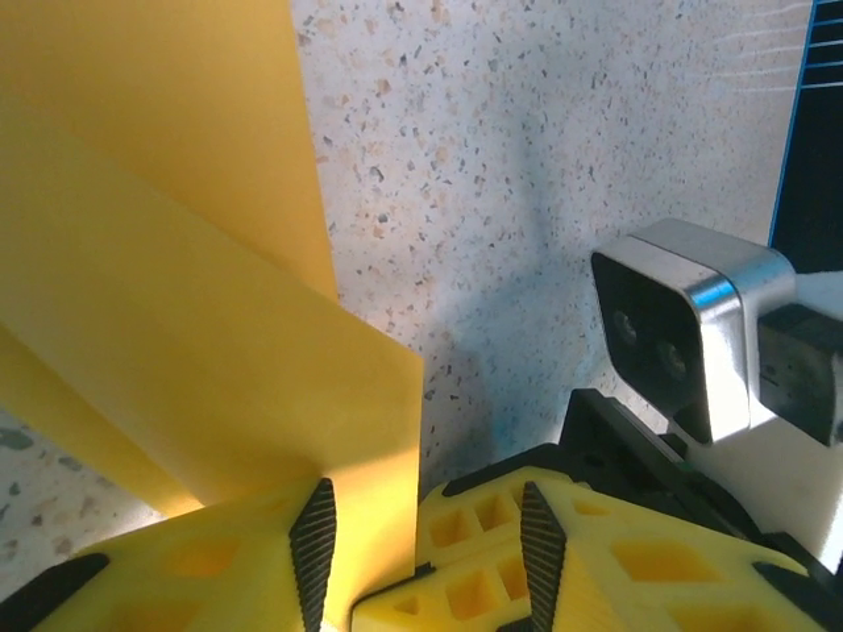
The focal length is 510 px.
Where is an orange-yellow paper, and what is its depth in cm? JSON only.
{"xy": [239, 375], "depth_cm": 9.0}
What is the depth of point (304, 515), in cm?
7.9
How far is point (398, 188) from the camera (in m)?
0.126
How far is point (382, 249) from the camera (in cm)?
12.6
